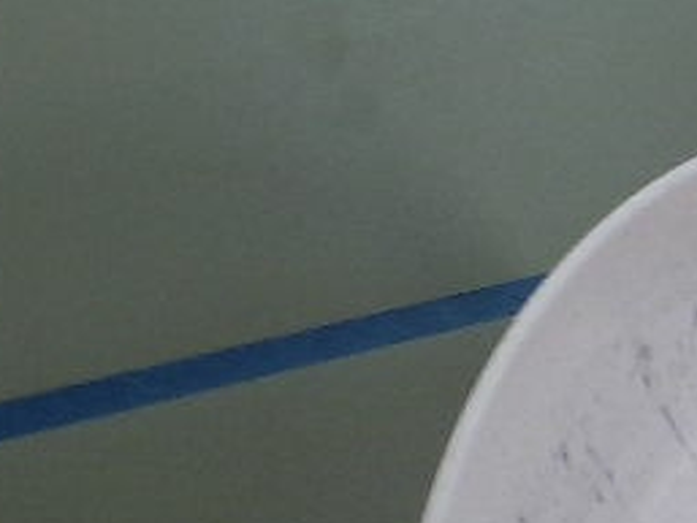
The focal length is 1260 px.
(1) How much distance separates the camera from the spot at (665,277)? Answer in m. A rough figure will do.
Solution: The camera is 0.21 m from the spot at (665,277).
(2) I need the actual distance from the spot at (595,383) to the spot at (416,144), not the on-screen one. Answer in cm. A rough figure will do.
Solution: I'd say 17 cm.
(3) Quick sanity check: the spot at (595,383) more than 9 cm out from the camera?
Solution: yep
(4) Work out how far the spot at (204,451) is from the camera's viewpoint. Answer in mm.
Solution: Maybe 327 mm.
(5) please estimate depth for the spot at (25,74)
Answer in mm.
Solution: I'd say 340 mm.
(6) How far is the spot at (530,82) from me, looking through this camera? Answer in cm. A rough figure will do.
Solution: 39 cm, roughly.
